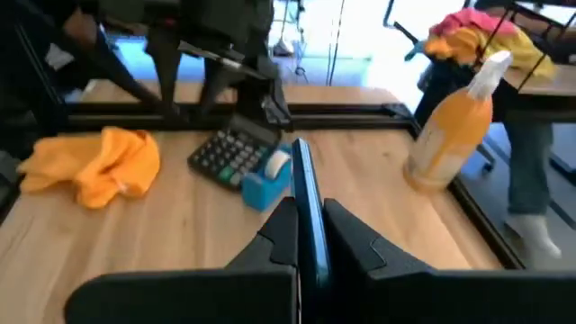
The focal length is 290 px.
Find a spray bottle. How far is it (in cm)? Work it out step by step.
Position in the image: (454, 130)
Opposite edges: (416, 188), (507, 51)
Size in pixels = sqrt((507 - 416)**2 + (188 - 51)**2) = 164 px
Real size ~ 25.7 cm
Depth = focal length * real size / size in pixels = 290 * 25.7 / 164 = 45.4 cm
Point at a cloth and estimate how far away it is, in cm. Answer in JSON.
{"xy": [106, 161], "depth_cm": 43.4}
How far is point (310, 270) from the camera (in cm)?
7.5
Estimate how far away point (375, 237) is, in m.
0.07
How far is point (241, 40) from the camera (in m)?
0.26
